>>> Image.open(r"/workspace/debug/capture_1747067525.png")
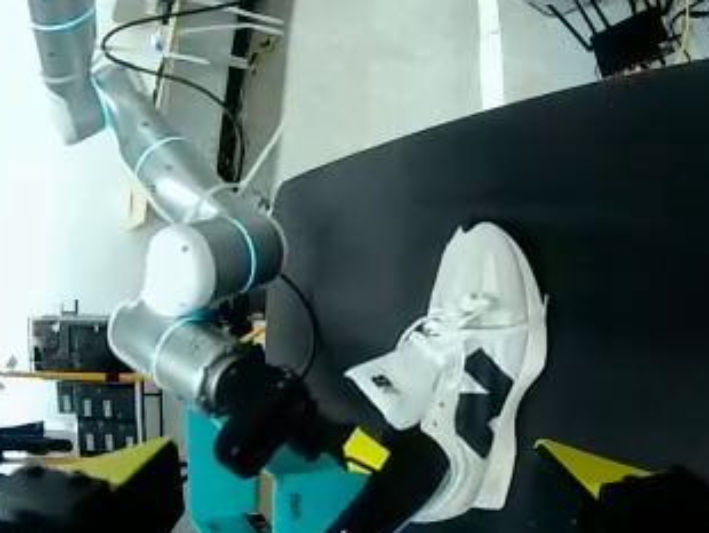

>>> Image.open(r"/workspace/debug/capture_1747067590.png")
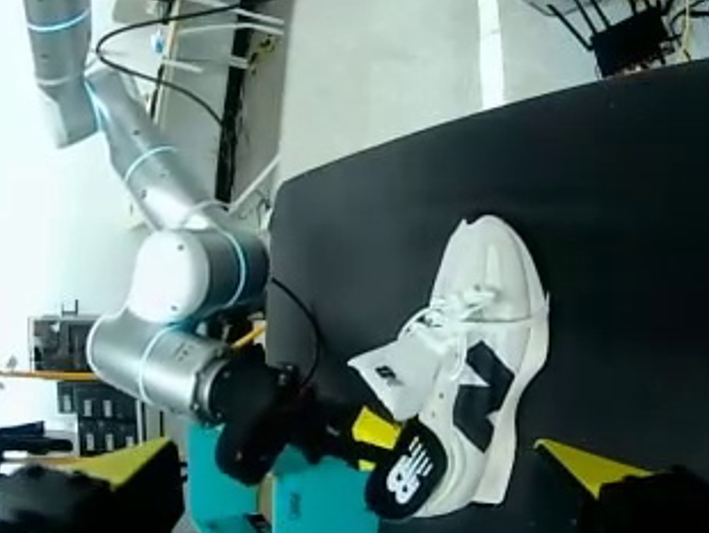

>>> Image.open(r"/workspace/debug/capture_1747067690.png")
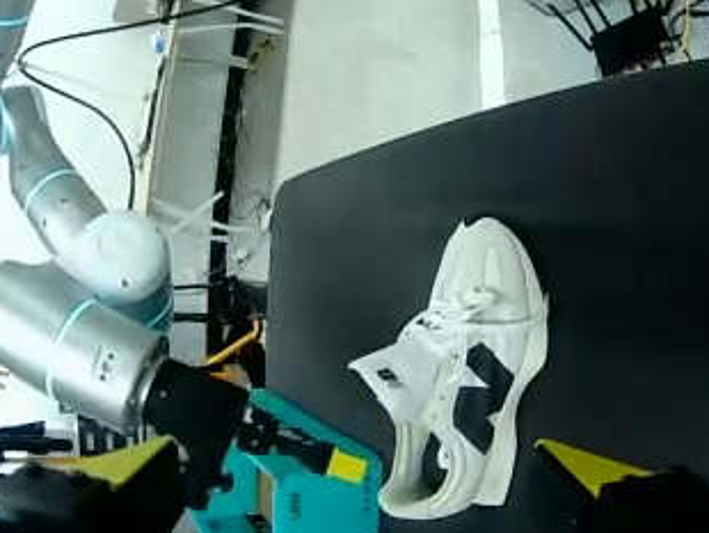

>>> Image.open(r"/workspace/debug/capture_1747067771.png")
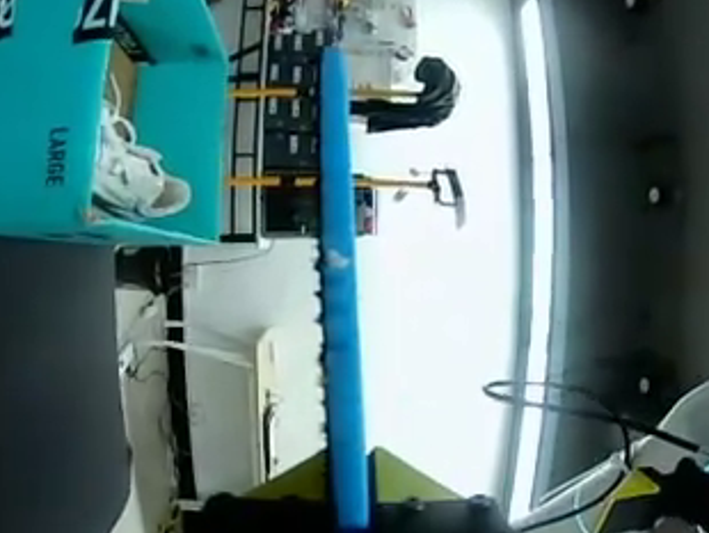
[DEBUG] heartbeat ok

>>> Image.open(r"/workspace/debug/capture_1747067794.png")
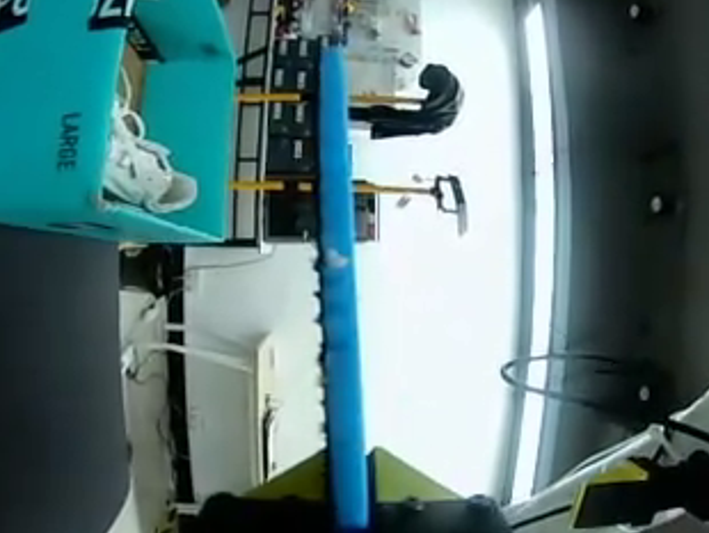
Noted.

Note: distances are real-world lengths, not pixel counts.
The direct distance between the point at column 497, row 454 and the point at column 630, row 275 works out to 165 cm.
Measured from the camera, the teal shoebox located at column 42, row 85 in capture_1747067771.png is 25 cm away.
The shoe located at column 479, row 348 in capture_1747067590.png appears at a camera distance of 39 cm.
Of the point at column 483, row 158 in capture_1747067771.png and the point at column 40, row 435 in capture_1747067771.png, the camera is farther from the point at column 483, row 158 in capture_1747067771.png.
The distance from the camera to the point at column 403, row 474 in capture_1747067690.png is 43 cm.
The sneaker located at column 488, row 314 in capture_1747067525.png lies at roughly 39 cm from the camera.
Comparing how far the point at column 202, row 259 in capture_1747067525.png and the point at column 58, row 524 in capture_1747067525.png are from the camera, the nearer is the point at column 58, row 524 in capture_1747067525.png.
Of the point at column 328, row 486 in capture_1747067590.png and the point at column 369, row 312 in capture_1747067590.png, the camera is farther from the point at column 369, row 312 in capture_1747067590.png.
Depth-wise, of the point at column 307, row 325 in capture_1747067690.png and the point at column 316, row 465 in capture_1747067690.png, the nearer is the point at column 316, row 465 in capture_1747067690.png.
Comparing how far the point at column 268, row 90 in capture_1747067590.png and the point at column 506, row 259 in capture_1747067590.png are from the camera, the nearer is the point at column 506, row 259 in capture_1747067590.png.
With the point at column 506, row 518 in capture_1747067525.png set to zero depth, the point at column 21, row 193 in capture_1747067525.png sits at 219 cm.
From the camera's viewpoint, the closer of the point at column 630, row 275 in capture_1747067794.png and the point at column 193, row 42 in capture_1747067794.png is the point at column 193, row 42 in capture_1747067794.png.
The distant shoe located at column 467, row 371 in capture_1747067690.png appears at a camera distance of 39 cm.
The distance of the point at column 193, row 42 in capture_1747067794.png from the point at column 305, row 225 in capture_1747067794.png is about 217 cm.
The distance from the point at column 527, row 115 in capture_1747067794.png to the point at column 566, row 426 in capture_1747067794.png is 230 cm.
